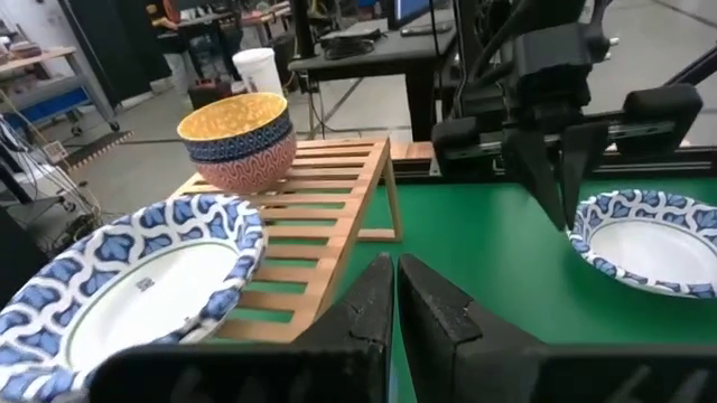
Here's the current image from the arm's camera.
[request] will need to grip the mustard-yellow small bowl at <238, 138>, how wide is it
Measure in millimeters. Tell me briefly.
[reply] Measured across, the mustard-yellow small bowl at <238, 138> comes to 109 mm.
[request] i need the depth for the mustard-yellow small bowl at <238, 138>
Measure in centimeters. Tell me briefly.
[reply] The distance between the lens and the mustard-yellow small bowl at <238, 138> is 35.5 cm.
